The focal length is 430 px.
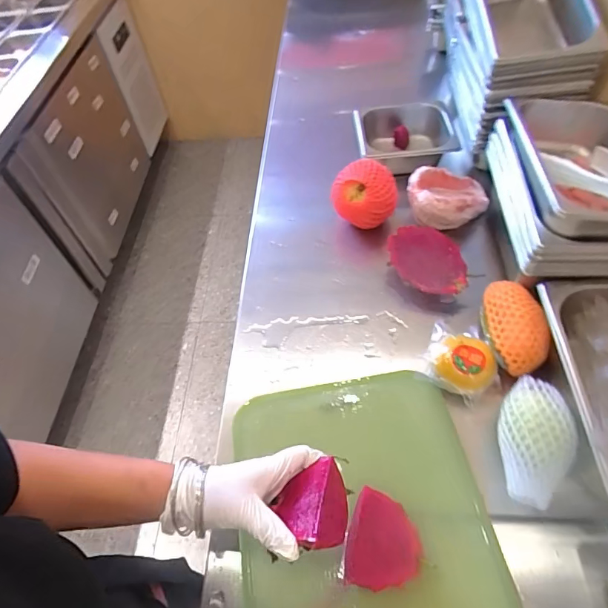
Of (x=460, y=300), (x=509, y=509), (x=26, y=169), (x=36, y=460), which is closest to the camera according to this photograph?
(x=36, y=460)

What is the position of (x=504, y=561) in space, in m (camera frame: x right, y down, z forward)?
(0.203, 0.261, 0.441)

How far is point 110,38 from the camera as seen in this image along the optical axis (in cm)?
142.0

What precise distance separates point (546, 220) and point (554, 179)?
6.3 cm

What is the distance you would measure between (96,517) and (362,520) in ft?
0.797

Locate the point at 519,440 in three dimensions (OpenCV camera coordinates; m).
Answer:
(0.225, 0.143, 0.455)

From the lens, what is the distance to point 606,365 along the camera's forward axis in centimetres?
44.0

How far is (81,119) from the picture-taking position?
4.374ft

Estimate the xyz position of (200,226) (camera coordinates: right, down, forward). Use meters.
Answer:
(-0.430, -0.322, 1.806)

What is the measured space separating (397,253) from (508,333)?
0.200m

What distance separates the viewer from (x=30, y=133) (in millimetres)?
1163

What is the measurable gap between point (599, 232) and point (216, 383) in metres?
1.207

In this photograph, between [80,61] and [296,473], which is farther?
[80,61]

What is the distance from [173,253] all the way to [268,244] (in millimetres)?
1115

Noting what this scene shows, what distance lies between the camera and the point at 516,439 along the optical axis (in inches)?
18.02

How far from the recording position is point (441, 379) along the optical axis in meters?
0.530

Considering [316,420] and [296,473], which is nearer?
[296,473]

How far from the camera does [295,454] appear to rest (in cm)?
42.2

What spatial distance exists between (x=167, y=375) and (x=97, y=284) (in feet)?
1.275

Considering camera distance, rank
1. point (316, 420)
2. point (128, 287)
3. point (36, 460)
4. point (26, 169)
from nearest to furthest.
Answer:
1. point (36, 460)
2. point (316, 420)
3. point (26, 169)
4. point (128, 287)

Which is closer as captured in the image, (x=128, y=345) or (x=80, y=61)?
(x=80, y=61)

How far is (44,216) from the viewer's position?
3.943ft

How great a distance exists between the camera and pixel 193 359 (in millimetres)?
1506
